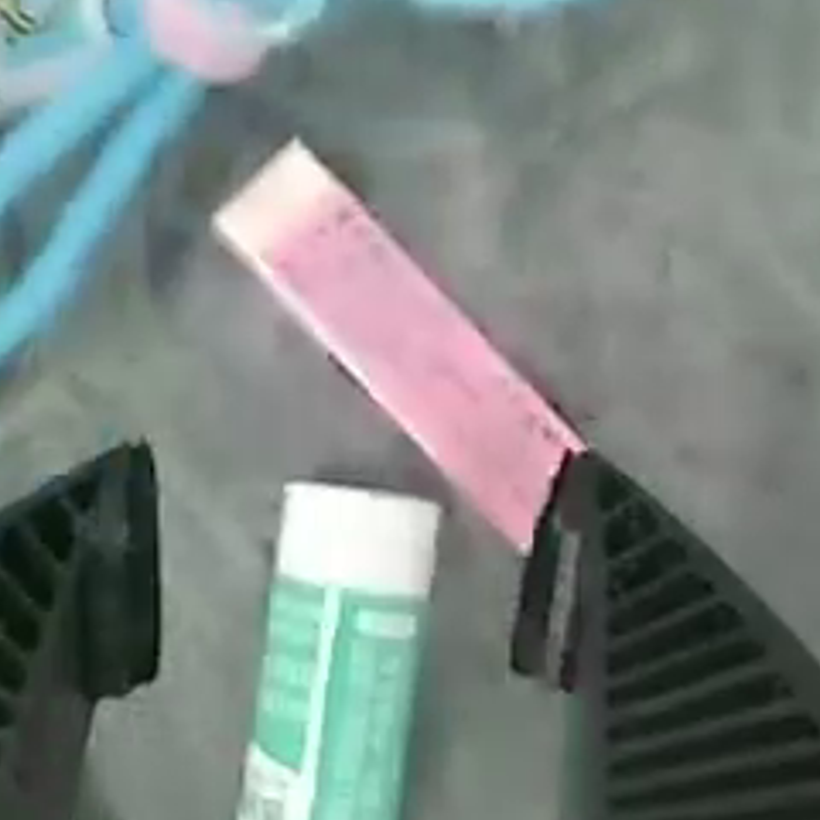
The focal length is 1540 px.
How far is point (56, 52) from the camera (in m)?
0.188
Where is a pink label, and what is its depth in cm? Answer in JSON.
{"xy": [398, 333], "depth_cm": 20.3}
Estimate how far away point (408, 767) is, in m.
0.203
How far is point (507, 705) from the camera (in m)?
0.205
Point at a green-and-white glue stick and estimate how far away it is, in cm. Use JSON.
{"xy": [312, 787], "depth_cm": 18.9}
